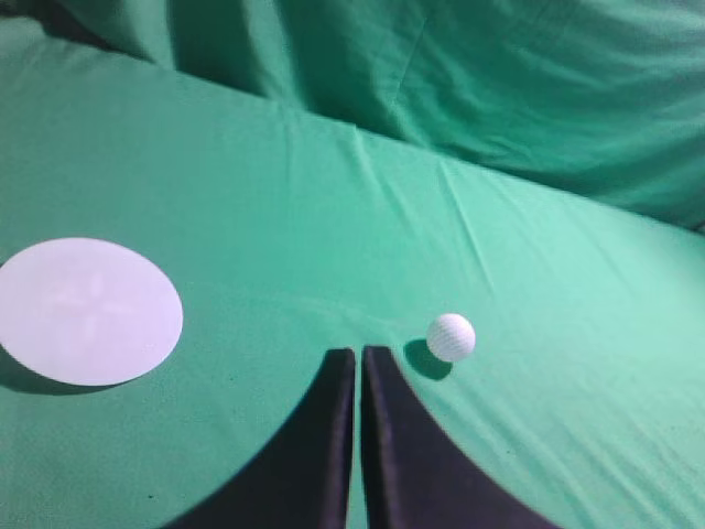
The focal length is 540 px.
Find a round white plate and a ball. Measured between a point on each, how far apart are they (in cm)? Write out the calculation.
Round white plate: pixel (88, 311), depth ≈ 35.5 cm
Ball: pixel (452, 335), depth ≈ 43.5 cm
Offset in the image plane ≈ 25.3 cm
Depth offset = 43.5 - 35.5 = 8.0 cm
Distance = √(offset in the image plane² + depth offset²) = √(25.3² + 8.0²) = 26.5 cm
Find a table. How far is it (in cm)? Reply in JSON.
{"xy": [275, 219], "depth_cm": 51.6}
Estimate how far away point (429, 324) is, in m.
0.49
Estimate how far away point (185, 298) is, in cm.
40.4
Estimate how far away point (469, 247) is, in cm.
61.6
